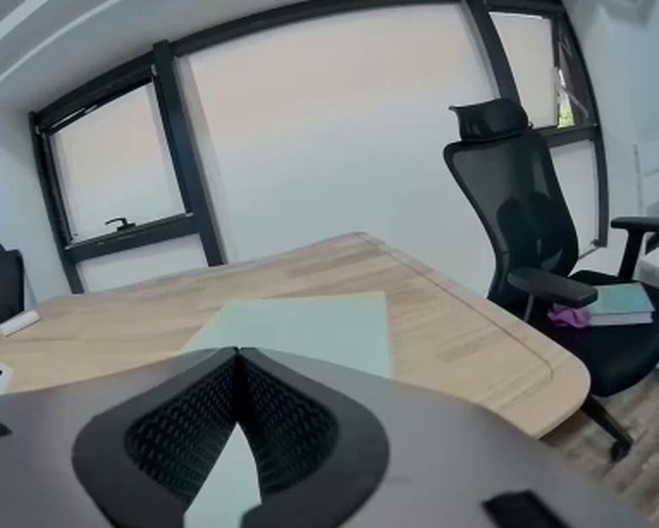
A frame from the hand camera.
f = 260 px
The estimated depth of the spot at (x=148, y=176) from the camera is 0.944 meters.
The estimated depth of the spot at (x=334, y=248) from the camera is 0.761 meters.
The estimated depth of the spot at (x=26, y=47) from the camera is 0.357 meters.
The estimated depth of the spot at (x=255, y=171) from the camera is 1.040 meters.
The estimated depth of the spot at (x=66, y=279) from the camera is 0.930 meters.
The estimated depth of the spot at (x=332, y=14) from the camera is 0.894 meters.
